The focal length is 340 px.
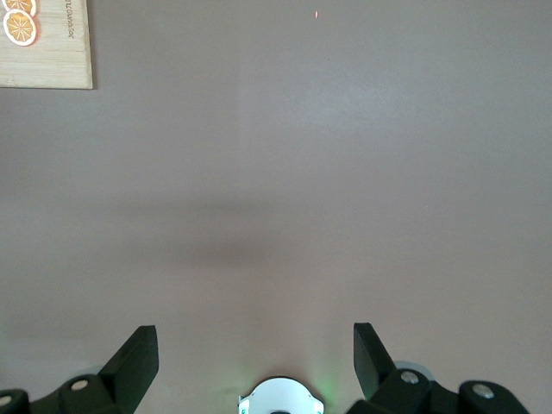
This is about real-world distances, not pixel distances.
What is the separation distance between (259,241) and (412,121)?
14.83 inches

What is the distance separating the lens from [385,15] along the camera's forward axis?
593mm

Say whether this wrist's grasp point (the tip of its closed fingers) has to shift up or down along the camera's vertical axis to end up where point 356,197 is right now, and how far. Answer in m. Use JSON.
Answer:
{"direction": "up", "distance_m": 0.080}

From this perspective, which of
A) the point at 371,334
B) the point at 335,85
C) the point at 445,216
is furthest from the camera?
the point at 445,216

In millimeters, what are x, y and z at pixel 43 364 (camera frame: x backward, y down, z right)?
(-745, 352, -529)

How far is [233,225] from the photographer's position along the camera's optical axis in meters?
0.673

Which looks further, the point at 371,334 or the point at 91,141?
the point at 91,141

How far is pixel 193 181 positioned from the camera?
658 millimetres

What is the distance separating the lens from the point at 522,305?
0.690 meters

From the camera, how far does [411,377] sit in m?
0.103

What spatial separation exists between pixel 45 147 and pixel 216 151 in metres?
0.341

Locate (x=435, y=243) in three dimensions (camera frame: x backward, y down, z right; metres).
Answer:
(-0.670, 0.071, 0.316)

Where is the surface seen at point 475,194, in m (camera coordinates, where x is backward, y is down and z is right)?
(-0.649, -0.027, 0.387)

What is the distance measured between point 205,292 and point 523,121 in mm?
707

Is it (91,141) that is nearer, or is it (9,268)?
(91,141)

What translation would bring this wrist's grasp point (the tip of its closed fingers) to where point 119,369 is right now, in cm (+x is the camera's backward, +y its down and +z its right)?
(4.9, -0.4, -4.4)

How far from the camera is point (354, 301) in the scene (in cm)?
69.8

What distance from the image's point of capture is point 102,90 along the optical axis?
628 millimetres

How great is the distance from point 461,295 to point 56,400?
2.459 feet

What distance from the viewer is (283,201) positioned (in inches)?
26.03

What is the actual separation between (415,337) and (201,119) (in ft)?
2.072

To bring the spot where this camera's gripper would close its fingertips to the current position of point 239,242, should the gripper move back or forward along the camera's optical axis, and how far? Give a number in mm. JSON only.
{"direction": "forward", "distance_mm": 516}

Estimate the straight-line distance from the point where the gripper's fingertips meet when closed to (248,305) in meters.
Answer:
0.564

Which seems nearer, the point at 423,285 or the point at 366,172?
the point at 366,172

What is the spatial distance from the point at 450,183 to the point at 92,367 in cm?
86.2

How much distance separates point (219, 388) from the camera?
0.747 metres

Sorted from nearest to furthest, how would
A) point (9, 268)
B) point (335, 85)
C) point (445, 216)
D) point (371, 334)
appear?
point (371, 334) → point (335, 85) → point (445, 216) → point (9, 268)
